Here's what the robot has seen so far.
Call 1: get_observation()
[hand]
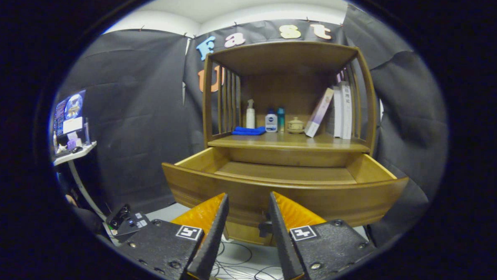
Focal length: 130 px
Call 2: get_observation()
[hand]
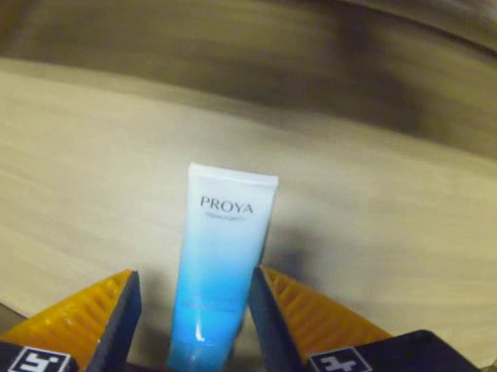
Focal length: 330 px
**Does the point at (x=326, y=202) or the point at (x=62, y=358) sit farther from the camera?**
the point at (x=326, y=202)

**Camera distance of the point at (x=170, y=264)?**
18 centimeters

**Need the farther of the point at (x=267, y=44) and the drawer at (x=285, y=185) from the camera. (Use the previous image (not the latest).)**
the point at (x=267, y=44)

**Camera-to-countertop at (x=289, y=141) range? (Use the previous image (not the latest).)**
43 centimeters

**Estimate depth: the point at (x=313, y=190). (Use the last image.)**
19 centimeters

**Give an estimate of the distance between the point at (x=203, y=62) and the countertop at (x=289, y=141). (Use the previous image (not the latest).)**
122 centimeters

